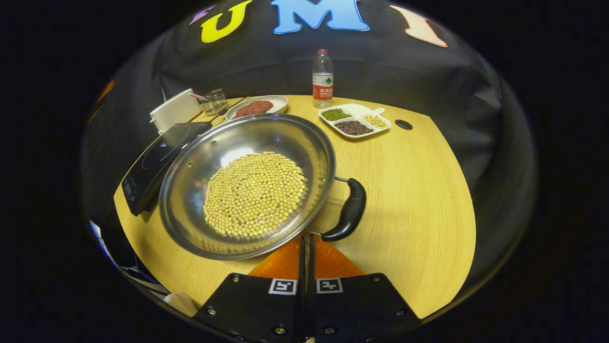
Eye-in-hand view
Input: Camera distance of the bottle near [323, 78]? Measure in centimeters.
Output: 34.5 centimeters
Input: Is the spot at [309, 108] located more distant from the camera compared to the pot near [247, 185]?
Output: yes
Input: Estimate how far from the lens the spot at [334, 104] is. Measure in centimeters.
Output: 44.9 centimeters
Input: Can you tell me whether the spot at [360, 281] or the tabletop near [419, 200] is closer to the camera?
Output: the spot at [360, 281]
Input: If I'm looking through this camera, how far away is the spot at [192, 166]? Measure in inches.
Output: 9.0 inches
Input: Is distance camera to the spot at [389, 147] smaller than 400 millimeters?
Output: yes
